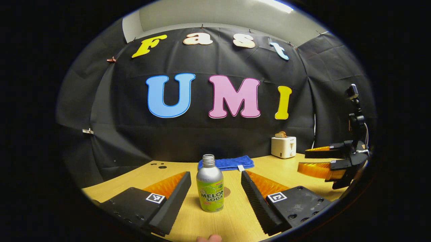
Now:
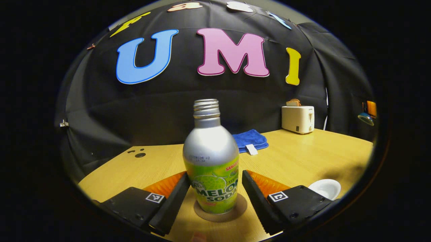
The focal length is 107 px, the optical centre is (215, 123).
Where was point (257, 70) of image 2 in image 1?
[250, 112]
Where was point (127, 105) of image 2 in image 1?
[153, 131]
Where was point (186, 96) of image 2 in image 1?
[200, 130]
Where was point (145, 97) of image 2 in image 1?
[170, 128]
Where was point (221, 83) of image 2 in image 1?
[224, 123]
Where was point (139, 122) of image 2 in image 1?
[163, 145]
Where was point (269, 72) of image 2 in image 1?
[260, 112]
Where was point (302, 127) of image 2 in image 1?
[284, 153]
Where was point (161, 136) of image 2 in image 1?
[180, 157]
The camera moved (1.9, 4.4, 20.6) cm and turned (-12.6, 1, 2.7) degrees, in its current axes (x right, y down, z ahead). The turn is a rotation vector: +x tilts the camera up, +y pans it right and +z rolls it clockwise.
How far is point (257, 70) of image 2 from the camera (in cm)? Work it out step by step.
Same point in image 1: (250, 112)
Lens distortion: too large to triangulate
Depth by eye ≈ 39.8 cm
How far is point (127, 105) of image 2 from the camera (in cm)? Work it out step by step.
Same point in image 1: (153, 131)
Lens distortion: too large to triangulate
Depth by eye ≈ 36.9 cm
